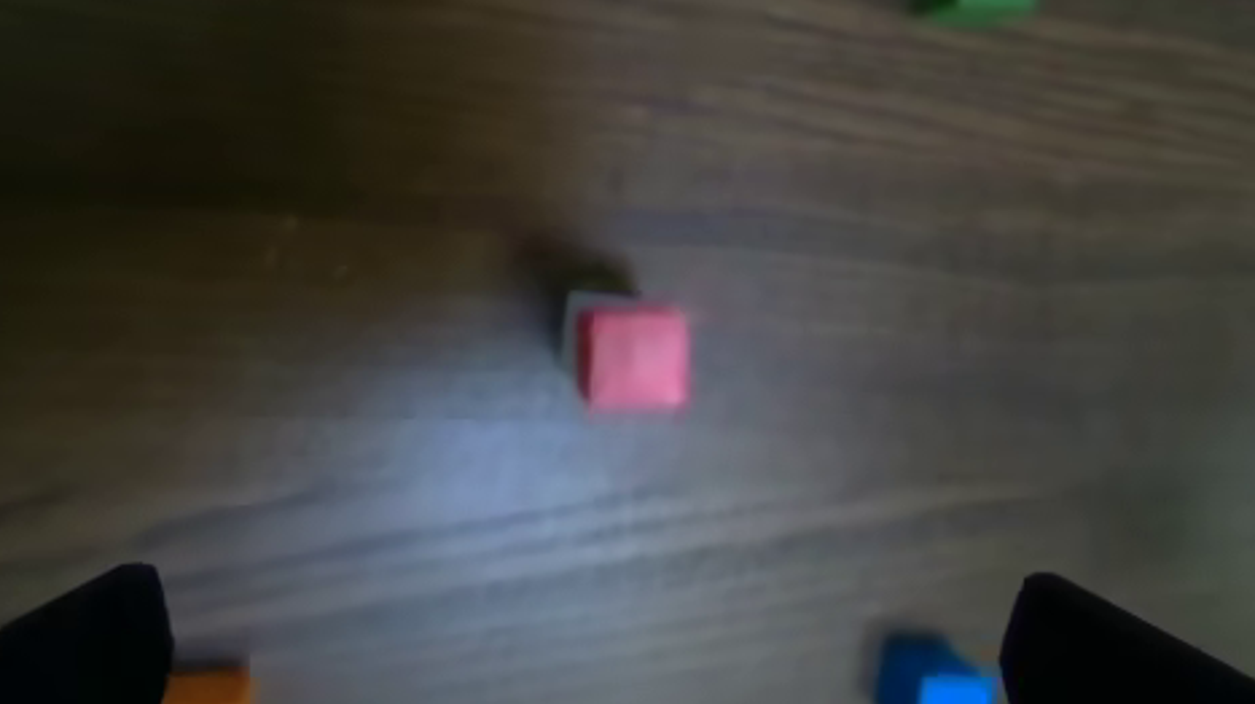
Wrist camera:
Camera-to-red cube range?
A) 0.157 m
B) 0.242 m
B) 0.242 m
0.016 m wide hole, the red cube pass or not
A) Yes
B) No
B) No
